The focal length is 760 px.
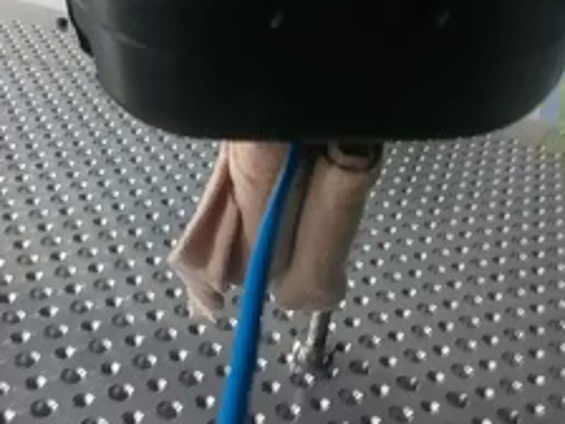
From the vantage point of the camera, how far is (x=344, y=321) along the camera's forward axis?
34.6 cm

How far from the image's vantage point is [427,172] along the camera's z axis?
51.6cm

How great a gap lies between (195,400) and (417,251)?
0.174 meters

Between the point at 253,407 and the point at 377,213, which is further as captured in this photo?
the point at 377,213

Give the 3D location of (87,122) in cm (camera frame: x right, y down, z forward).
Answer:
(-13.1, -6.0, 50.7)

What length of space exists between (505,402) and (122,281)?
6.80 inches

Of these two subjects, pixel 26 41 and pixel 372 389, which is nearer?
pixel 372 389

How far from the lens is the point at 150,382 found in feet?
0.962

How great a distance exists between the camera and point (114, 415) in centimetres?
27.3

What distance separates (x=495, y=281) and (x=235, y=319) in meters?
0.142

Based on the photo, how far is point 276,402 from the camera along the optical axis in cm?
29.3

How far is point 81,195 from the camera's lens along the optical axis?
1.370ft

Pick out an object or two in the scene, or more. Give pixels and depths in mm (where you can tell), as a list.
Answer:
- blue cable [245,352]
- slim steel pin [316,344]: 315 mm

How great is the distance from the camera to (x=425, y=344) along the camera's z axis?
1.119 ft

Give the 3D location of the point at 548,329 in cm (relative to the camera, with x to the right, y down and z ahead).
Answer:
(12.5, 5.5, 36.7)

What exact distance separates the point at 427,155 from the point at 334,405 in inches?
11.25

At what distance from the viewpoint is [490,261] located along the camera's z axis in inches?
16.48

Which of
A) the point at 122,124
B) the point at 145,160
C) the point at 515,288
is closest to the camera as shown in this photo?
the point at 515,288
